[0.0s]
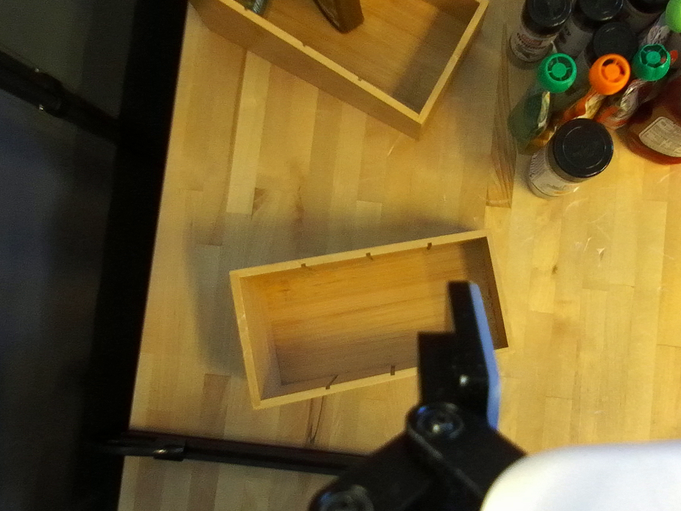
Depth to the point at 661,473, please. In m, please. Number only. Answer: 0.073
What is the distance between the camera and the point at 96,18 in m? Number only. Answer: 0.845
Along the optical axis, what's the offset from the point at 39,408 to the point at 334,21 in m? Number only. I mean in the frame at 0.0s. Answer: -0.114
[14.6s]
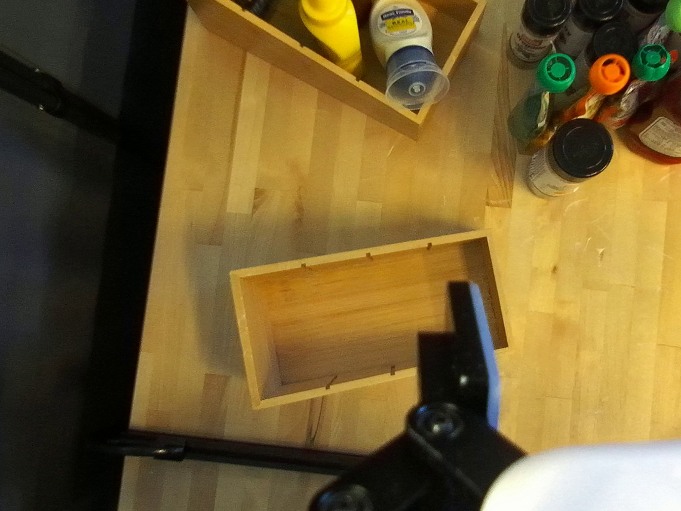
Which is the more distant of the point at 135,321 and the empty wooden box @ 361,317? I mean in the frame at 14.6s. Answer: point at 135,321
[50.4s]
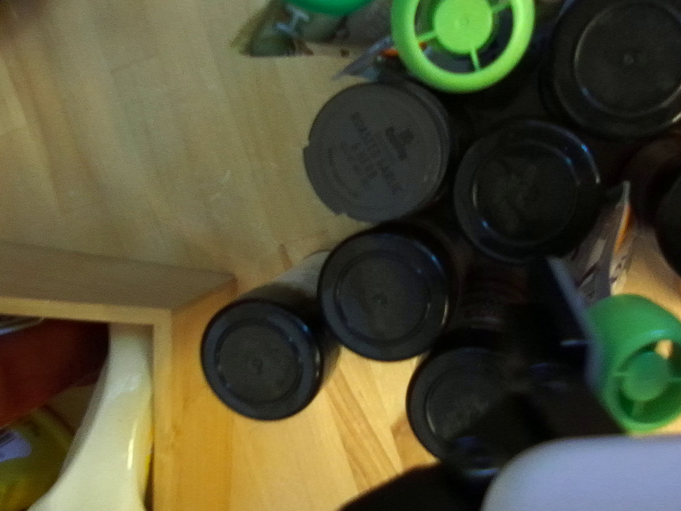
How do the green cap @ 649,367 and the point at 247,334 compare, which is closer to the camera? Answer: green cap @ 649,367
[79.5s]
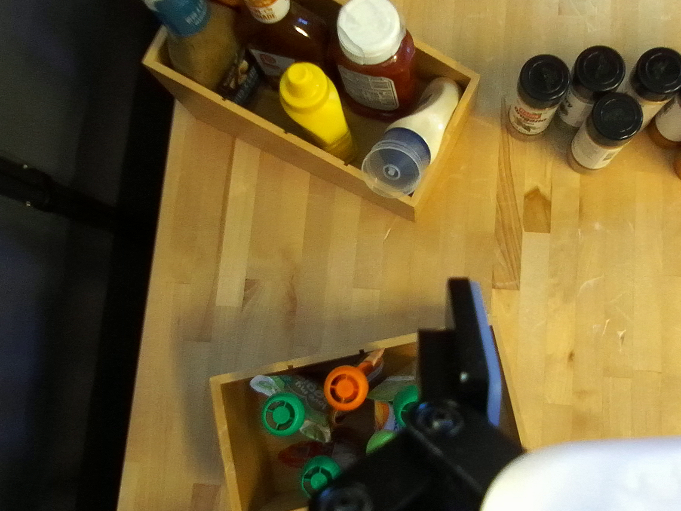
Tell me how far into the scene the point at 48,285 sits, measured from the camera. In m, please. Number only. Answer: 0.763
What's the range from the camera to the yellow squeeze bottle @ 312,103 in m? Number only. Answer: 0.529
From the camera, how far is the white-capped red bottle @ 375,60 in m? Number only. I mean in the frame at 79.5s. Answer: 0.524
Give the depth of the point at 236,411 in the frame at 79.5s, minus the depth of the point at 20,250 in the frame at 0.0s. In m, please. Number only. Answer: -0.184
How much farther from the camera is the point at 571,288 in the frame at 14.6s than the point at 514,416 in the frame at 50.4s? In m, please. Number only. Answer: 0.550
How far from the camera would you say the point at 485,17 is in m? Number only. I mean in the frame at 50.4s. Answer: 0.134
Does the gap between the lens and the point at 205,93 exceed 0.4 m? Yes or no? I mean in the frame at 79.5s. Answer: yes
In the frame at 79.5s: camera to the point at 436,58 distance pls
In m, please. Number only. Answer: 0.594
